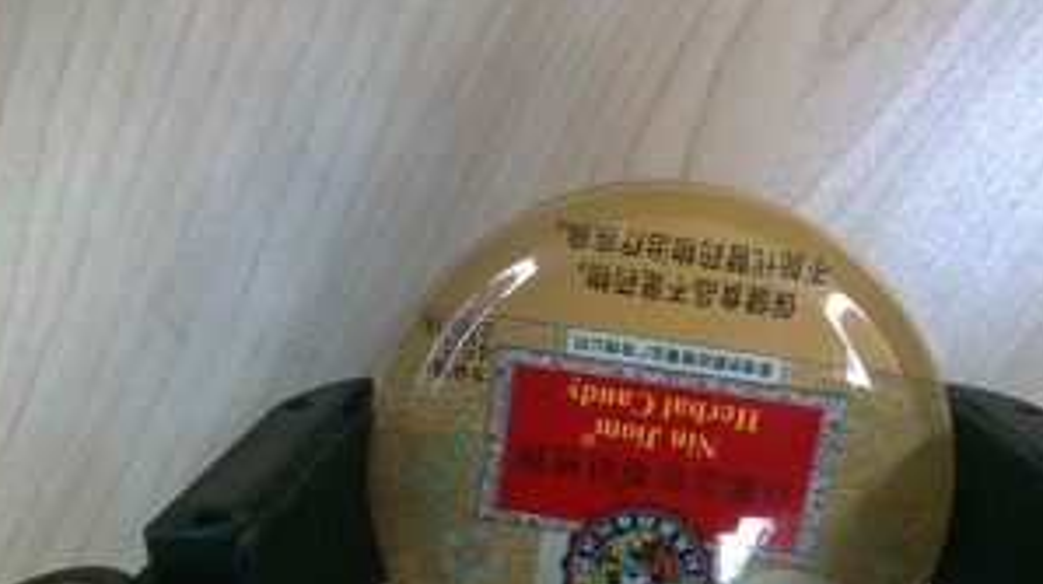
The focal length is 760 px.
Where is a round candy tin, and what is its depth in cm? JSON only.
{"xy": [659, 456], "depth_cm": 8.4}
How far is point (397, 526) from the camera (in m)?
0.089
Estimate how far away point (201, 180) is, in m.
0.114
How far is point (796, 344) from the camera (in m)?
0.081
